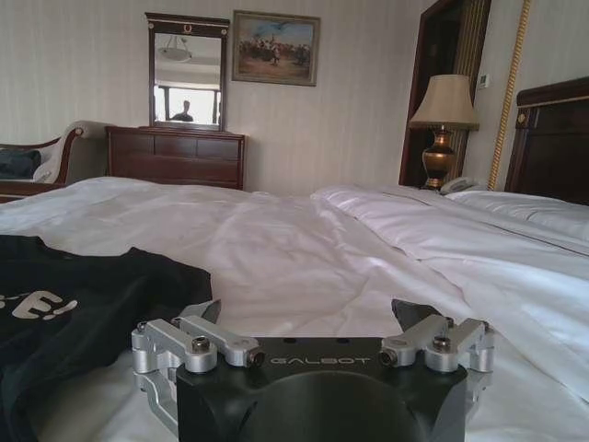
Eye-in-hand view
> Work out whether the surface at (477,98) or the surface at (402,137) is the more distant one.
The surface at (402,137).
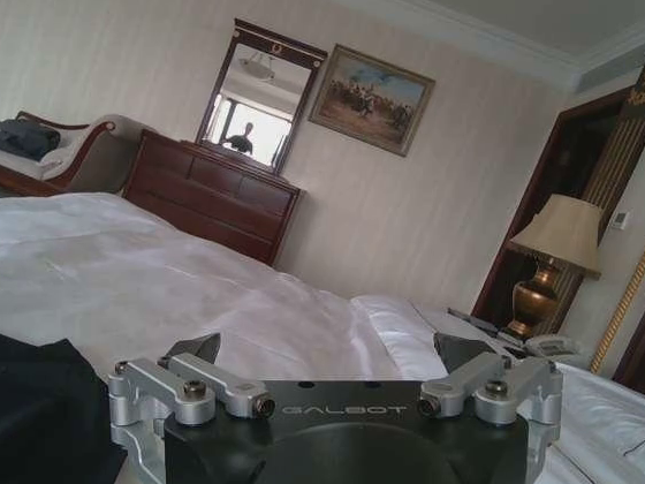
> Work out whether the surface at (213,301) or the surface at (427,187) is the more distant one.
The surface at (427,187).
